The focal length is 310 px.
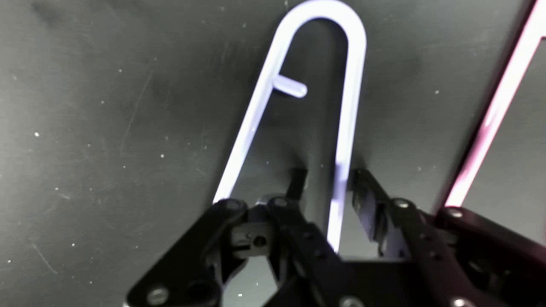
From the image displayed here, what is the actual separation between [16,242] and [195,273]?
0.154 metres

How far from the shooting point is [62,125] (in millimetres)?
146

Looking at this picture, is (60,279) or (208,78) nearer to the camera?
(208,78)

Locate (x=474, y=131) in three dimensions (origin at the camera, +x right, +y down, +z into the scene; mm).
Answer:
(105, -12, 164)

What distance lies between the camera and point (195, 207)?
17.5 cm

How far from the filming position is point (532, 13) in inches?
5.34

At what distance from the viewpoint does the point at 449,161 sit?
173 mm

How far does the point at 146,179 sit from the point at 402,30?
5.62 inches

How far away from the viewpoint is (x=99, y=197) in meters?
0.167

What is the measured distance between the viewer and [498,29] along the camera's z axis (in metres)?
0.140

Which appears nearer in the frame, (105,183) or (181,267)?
(181,267)

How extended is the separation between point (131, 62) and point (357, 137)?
0.112 metres

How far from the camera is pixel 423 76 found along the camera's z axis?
0.485 feet

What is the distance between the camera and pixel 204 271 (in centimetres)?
8.8

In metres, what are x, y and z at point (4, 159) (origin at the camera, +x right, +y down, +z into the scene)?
(-0.130, 0.002, 0.152)

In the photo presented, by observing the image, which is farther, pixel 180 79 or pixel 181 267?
pixel 180 79
